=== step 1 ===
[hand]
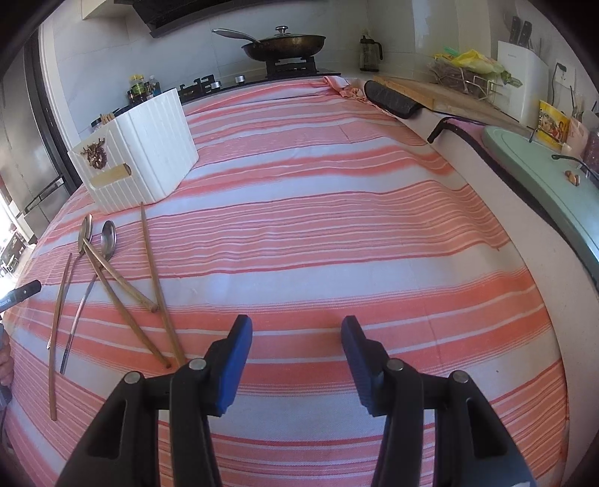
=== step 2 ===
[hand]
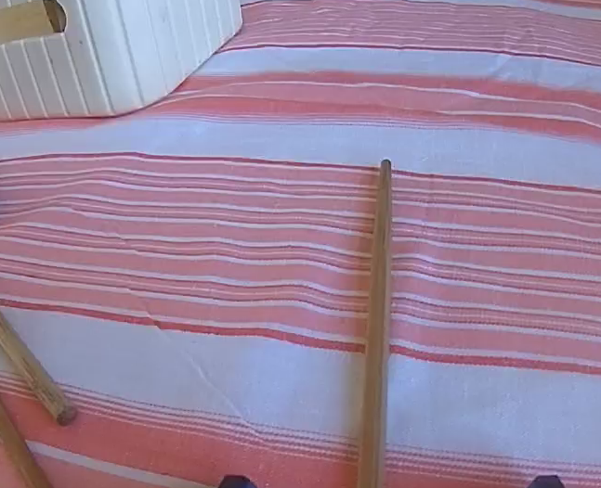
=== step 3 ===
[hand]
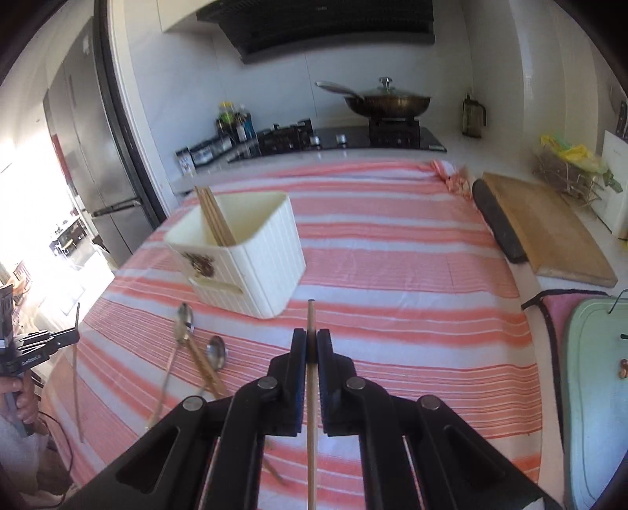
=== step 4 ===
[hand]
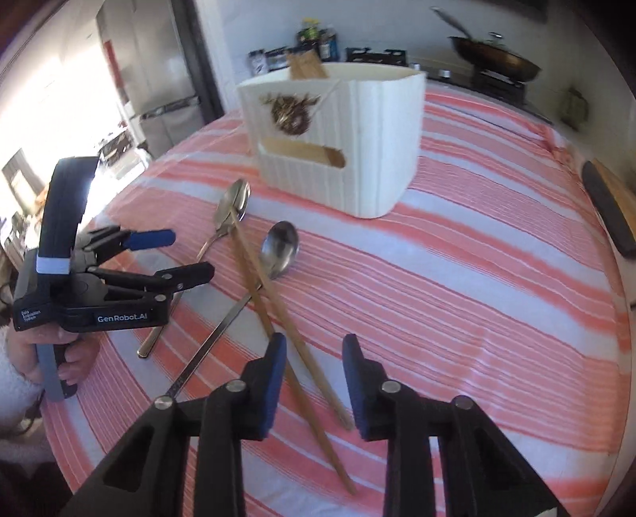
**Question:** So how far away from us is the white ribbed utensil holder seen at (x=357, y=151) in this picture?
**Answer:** Roughly 16.3 cm

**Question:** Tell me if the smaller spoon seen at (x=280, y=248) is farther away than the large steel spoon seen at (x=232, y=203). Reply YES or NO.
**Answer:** NO

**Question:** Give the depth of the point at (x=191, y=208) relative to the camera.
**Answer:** Roughly 26.9 cm

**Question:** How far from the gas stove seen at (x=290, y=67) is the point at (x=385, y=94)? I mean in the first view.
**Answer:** Roughly 53.1 cm

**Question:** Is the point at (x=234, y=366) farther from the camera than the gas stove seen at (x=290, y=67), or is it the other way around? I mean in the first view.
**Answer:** The gas stove seen at (x=290, y=67)

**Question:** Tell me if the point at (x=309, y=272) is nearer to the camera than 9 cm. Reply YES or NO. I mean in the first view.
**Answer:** NO

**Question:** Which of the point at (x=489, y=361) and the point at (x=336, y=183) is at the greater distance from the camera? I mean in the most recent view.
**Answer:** The point at (x=336, y=183)

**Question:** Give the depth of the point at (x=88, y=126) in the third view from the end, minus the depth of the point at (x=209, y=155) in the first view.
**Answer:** -4.9 cm

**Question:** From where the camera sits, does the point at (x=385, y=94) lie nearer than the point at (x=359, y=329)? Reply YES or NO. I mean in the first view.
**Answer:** NO

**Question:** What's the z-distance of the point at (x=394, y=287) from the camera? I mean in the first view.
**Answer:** Roughly 13.7 cm

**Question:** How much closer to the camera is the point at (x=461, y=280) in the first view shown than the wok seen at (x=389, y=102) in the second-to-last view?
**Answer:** 46.5 cm

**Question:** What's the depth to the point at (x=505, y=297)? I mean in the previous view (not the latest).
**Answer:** Roughly 25.8 cm

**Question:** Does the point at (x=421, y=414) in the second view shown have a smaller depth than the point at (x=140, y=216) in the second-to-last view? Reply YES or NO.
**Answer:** YES

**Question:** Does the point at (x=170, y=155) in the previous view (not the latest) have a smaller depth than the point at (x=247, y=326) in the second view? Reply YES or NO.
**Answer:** NO

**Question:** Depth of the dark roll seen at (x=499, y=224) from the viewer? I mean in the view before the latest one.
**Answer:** Roughly 31.7 cm

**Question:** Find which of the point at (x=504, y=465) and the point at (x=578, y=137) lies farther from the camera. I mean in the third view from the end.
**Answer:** The point at (x=578, y=137)

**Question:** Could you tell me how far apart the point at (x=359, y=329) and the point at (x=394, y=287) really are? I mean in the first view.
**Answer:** Roughly 5.1 cm

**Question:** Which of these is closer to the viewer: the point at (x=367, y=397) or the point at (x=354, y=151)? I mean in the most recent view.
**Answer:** The point at (x=367, y=397)

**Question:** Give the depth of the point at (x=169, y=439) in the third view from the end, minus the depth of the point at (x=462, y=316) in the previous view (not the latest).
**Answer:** -12.5 cm

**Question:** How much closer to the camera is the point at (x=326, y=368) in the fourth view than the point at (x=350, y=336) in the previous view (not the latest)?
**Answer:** 13.6 cm

